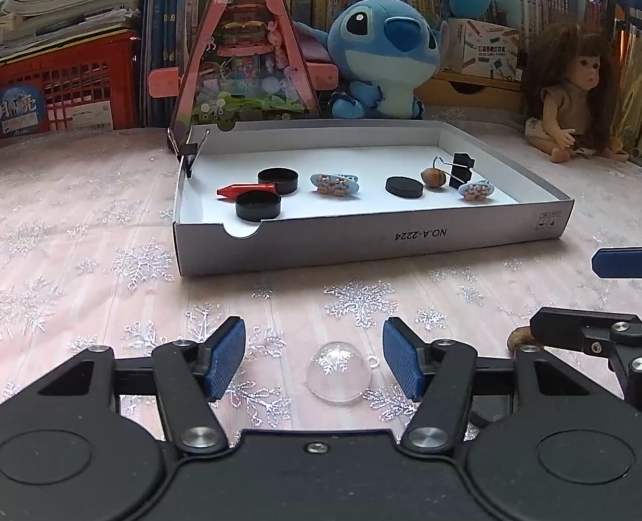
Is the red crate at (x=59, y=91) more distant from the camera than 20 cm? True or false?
True.
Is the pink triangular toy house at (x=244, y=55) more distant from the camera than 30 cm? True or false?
True.
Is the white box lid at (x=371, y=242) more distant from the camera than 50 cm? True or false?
False.
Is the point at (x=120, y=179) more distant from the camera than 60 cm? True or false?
False.
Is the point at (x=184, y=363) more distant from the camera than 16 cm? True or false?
False.
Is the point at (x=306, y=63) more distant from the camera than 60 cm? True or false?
False.
